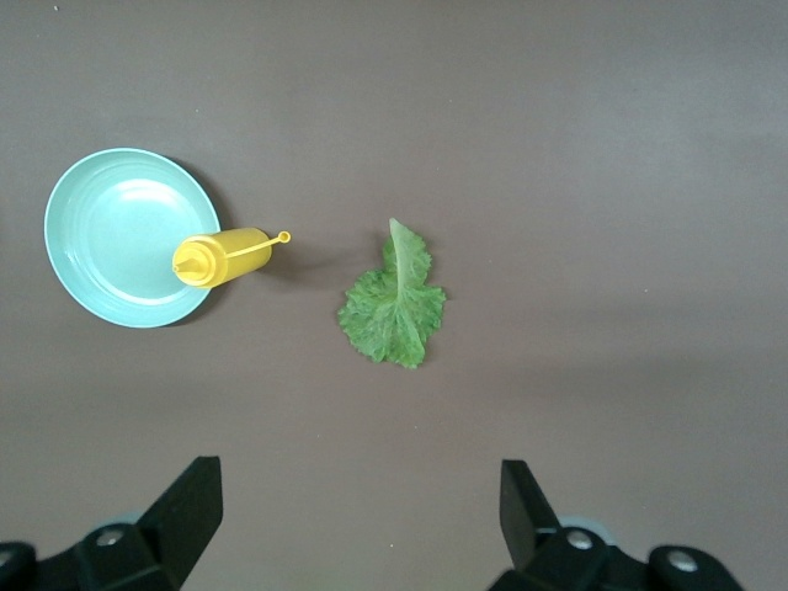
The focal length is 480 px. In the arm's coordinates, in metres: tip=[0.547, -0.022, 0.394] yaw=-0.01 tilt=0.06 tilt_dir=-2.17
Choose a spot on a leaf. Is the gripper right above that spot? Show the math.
Leaf: at (389, 314)
Where the gripper would land: (394, 295)
Gap right in the image ≈ -0.006 m
Gap up in the image ≈ -0.023 m
Image right, in the arm's axes = (cos(yaw), sin(yaw)) = (cos(-0.01), sin(-0.01)) = (1.000, -0.010)
Image up, in the arm's axes = (-sin(yaw), cos(yaw)) = (0.010, 1.000)
Move = gap right * image right + gap up * image up = -0.006 * (1.000, -0.010) + (-0.023) * (0.010, 1.000) = (-0.006, -0.023) m
Goal = tip + move = (0.547, -0.022) + (-0.006, -0.023) = (0.541, -0.045) m
Distance to move = sqrt((-0.006)^2 + (-0.023)^2) = 0.024 m
Lined up (within 0.02 m)? 0.024 >= 0.02, so no
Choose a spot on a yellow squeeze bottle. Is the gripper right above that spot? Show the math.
Yellow squeeze bottle: at (209, 259)
Where the gripper would land: (394, 295)
Gap right in the image ≈ -0.151 m
Gap up in the image ≈ 0.054 m
Image right, in the arm's axes = (cos(yaw), sin(yaw)) = (cos(-0.01), sin(-0.01)) = (1.000, -0.010)
Image up, in the arm's axes = (-sin(yaw), cos(yaw)) = (0.010, 1.000)
Move = gap right * image right + gap up * image up = -0.151 * (1.000, -0.010) + 0.054 * (0.010, 1.000) = (-0.150, 0.056) m
Goal = tip + move = (0.547, -0.022) + (-0.150, 0.056) = (0.397, 0.034) m
Distance to move = sqrt((-0.150)^2 + 0.056^2) = 0.160 m
Lined up (within 0.02 m)? 0.160 >= 0.02, so no
